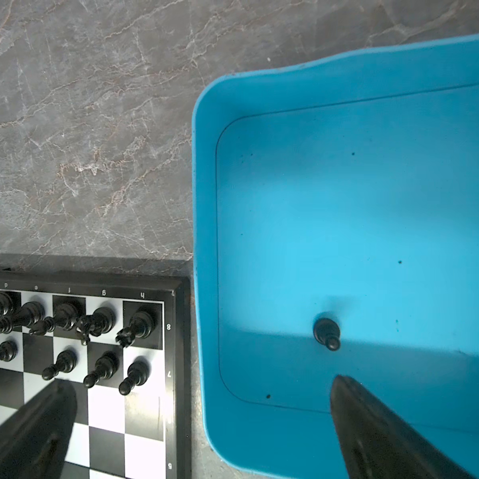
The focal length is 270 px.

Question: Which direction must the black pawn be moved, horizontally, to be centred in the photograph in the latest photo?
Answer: right

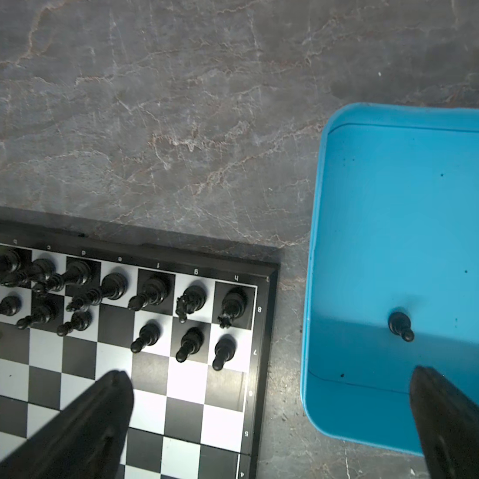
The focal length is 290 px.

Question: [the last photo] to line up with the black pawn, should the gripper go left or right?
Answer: left

